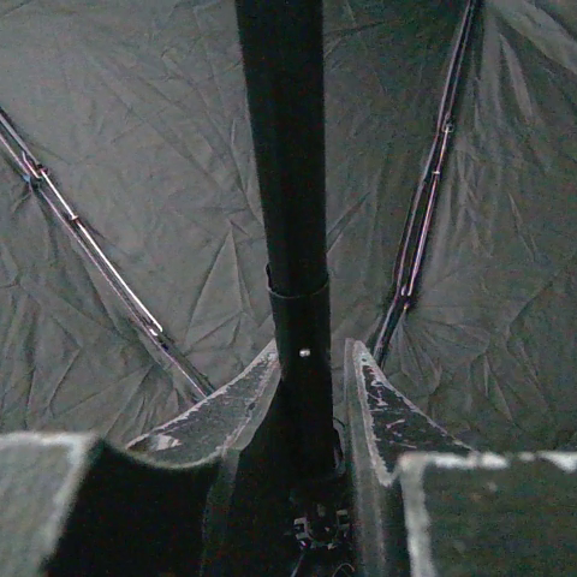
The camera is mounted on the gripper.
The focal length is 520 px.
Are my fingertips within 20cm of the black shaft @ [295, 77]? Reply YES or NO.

YES

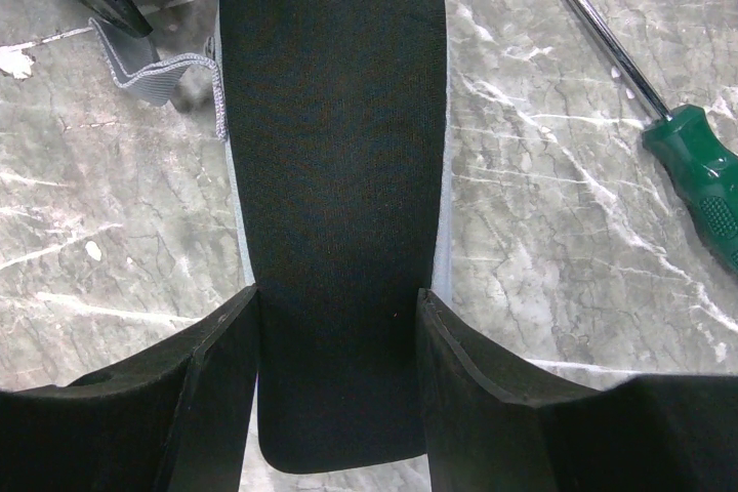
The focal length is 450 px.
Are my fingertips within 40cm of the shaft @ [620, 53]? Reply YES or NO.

YES

